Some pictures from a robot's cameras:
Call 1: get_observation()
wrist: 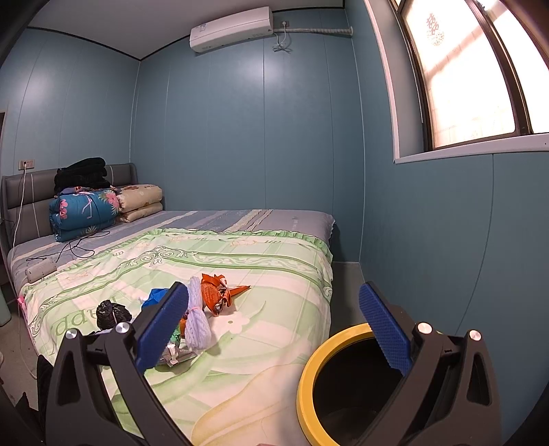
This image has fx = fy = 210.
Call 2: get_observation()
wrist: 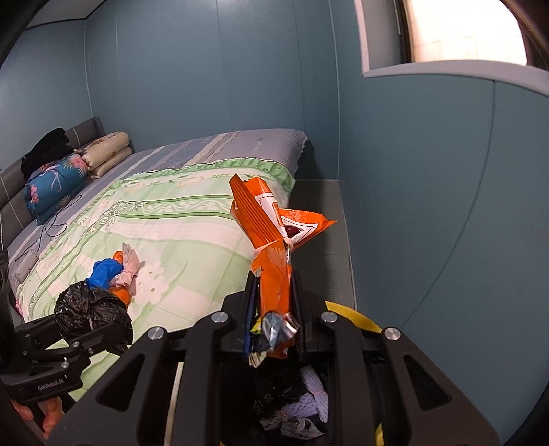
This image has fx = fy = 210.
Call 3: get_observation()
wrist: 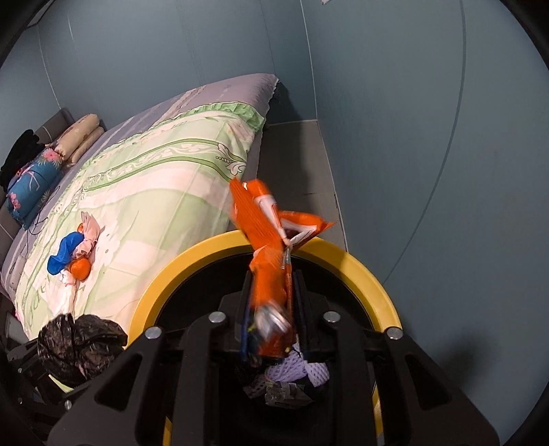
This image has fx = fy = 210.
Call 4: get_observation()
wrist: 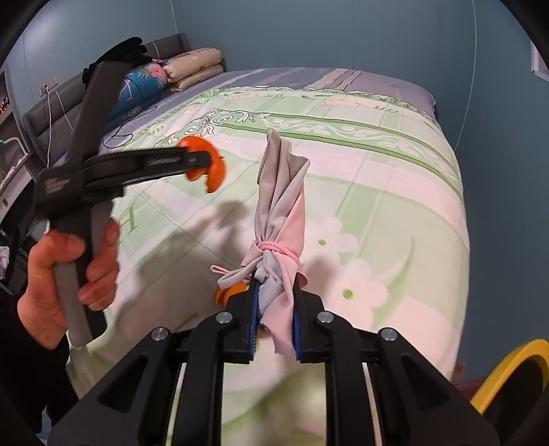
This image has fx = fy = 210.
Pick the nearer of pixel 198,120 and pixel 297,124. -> pixel 297,124
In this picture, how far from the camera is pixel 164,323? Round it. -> 0.2 meters
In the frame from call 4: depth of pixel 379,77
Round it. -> 0.9 meters
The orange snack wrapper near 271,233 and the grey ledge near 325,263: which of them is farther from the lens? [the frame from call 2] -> the grey ledge
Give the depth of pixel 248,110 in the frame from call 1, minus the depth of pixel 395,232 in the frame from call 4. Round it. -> 1.6 meters
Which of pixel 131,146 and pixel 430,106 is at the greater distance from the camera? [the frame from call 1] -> pixel 131,146
